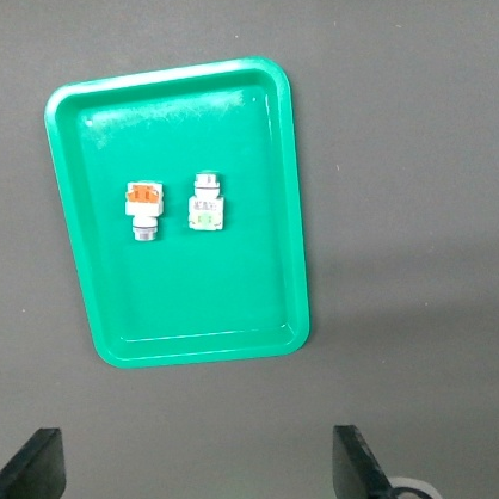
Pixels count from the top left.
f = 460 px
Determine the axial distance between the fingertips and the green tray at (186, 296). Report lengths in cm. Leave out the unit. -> 41.1
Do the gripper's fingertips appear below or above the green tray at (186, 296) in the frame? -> below
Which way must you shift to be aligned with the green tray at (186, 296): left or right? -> left
